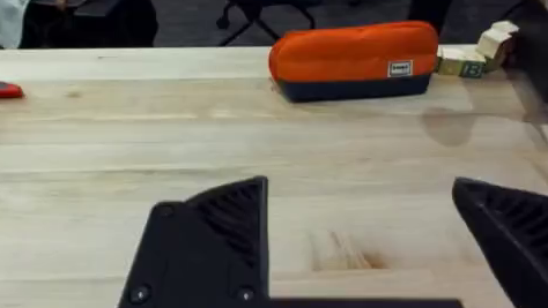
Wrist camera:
> So how far away from us is the point at <343, 13> in this picture?
252.6 centimetres
> So how far away from us is the point at <177, 60> in this picture?
66.0 centimetres
> So how far away from us is the point at <64, 290> in this picture?
38.7 centimetres
> So how far away from us is the point at <208, 34> in this picture?
231.9 centimetres
